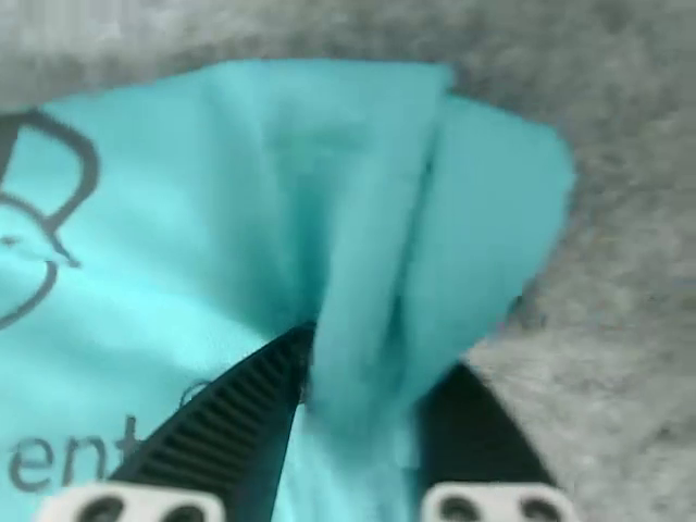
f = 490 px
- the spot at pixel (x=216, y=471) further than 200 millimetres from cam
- no
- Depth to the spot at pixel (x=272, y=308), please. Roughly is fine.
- Relative to the camera, the spot at pixel (x=272, y=308) sits at a depth of 128 millimetres.
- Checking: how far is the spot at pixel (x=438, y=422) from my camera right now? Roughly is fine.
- The photo places the spot at pixel (x=438, y=422) at a depth of 96 millimetres.
